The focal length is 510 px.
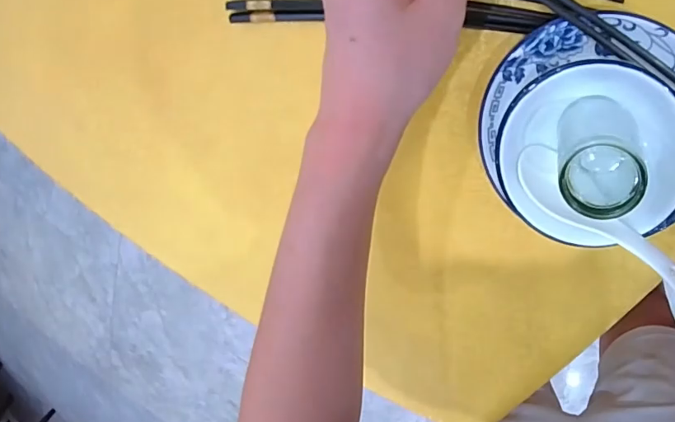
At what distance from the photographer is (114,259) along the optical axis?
1688mm

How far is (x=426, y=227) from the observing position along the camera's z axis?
384 mm

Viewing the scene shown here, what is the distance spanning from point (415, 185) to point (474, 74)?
9.4 centimetres

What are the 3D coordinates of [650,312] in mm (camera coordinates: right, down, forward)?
(412, 136, 573)

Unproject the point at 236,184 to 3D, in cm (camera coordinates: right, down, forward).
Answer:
(-8.6, -2.3, 42.0)

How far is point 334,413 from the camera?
288mm

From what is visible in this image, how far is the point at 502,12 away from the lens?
28.9cm

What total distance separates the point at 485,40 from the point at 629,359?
0.45 m

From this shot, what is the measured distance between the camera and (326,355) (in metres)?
0.28

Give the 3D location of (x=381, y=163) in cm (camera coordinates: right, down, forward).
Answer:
(2.2, -2.4, 26.2)

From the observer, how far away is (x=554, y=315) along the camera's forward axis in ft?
1.26

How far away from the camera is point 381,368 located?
0.48 metres

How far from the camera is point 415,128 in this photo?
1.153 feet

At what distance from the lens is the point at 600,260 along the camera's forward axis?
34.6 centimetres
